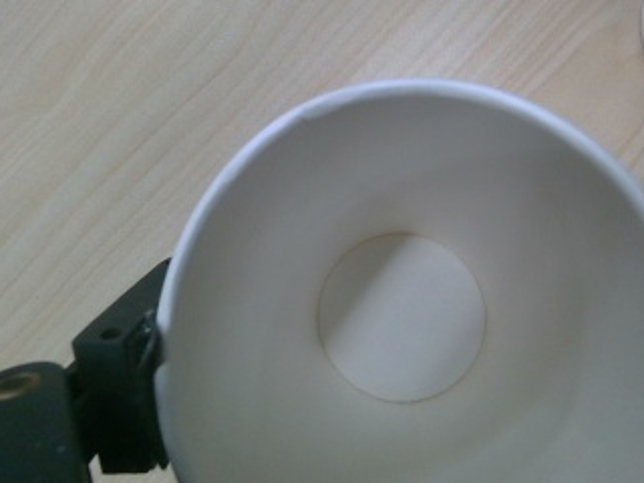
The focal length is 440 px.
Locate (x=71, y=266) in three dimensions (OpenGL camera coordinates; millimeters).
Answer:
(-93, -9, -169)

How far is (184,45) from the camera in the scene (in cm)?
17.4

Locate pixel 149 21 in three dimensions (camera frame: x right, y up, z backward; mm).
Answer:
(-68, 87, -177)

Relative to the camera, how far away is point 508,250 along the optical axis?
0.092 meters

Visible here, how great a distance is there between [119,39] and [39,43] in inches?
1.31

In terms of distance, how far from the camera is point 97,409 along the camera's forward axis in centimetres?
6.3

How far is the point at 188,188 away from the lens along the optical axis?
166 millimetres

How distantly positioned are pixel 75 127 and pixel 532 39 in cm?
17.6

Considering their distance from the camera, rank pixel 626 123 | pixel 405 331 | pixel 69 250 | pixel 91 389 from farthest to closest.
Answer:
pixel 69 250 → pixel 626 123 → pixel 405 331 → pixel 91 389

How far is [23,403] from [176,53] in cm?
15.1

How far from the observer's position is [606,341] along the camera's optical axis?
0.065m

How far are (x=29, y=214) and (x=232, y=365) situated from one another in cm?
13.7

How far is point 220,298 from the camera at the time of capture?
7.6 centimetres

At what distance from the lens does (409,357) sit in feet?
0.398

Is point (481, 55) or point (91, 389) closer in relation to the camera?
point (91, 389)

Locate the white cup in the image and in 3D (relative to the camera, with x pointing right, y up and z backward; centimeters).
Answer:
[429, 302], at (3.1, -1.8, -12.4)

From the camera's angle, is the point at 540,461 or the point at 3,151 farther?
the point at 3,151

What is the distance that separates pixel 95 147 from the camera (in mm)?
173
